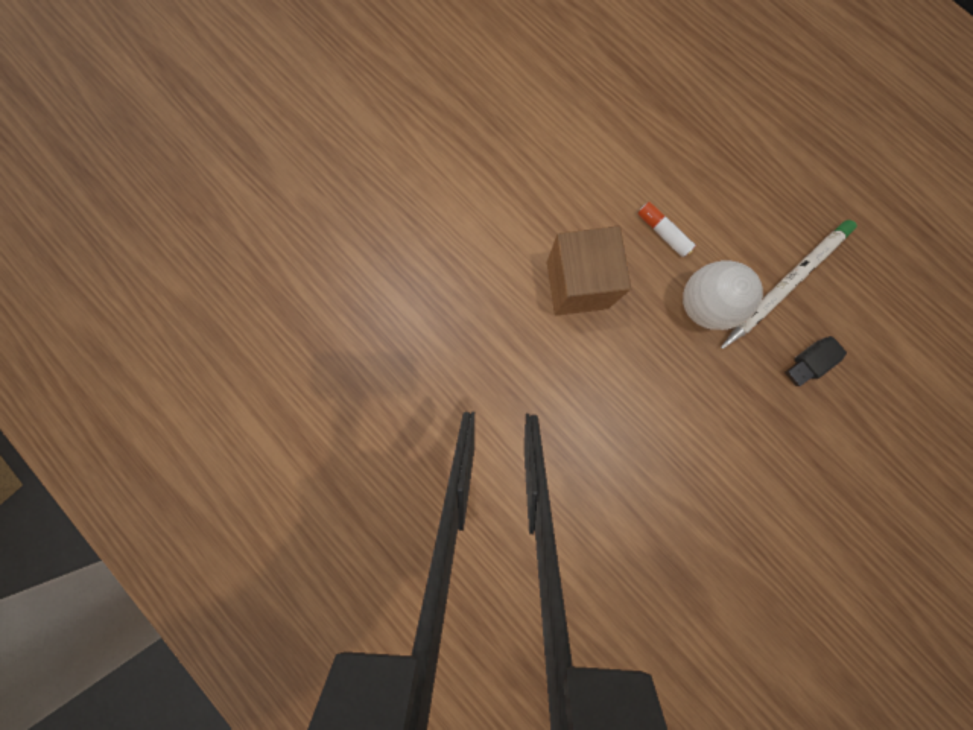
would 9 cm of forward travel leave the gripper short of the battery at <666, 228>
yes
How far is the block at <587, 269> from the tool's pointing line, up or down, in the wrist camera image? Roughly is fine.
In the gripper frame, the vertical correction needed to align with the block at <587, 269> is 4 cm up.
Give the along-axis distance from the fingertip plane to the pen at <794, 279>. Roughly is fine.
The along-axis distance from the fingertips to the pen at <794, 279> works out to 14 cm.
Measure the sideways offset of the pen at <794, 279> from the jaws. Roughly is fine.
The off-center distance of the pen at <794, 279> from the gripper centerline is 19 cm to the right.
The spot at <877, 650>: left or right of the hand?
Relative to the end effector, the spot at <877, 650> falls on the right.
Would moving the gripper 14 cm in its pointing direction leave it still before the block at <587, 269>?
no
